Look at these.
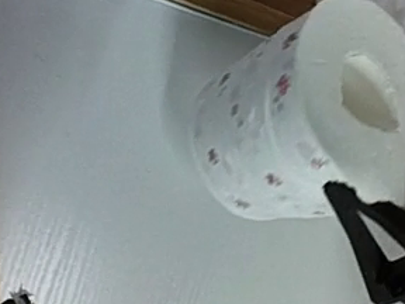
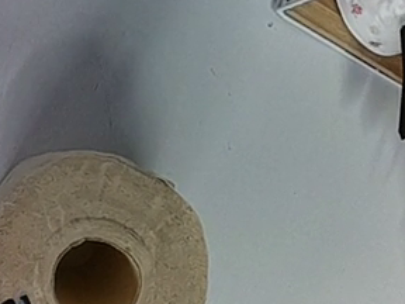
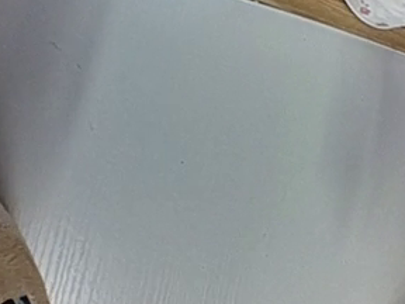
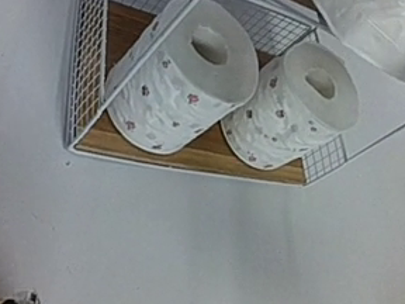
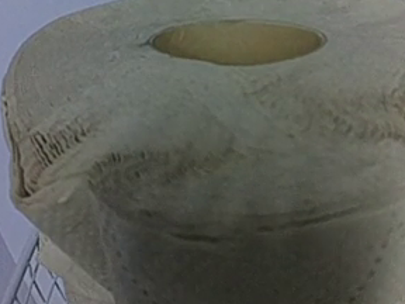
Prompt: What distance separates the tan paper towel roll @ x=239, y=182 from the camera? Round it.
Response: 6 cm

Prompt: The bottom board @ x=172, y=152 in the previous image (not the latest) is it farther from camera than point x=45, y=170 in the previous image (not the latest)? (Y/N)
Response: Y

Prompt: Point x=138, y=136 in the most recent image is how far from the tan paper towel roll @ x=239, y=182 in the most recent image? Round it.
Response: 2 cm

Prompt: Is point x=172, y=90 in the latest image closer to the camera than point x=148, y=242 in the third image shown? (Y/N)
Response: Y

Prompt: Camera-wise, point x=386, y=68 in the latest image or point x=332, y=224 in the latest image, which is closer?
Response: point x=332, y=224 in the latest image

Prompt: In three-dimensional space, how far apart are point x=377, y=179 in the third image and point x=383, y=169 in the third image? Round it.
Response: 1 cm

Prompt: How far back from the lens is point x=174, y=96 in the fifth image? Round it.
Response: 8 cm

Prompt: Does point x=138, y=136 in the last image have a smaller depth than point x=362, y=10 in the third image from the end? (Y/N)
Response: Y

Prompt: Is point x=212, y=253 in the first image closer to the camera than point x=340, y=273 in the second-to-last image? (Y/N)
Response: Y

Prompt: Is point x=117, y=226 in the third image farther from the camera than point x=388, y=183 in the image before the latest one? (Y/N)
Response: N

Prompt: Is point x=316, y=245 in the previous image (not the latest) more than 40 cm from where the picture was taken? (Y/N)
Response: Y

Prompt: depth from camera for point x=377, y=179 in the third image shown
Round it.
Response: 40 cm

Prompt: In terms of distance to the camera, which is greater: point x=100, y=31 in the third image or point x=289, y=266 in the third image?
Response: point x=289, y=266 in the third image

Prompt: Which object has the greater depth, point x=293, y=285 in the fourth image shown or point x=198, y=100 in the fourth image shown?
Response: point x=293, y=285 in the fourth image shown

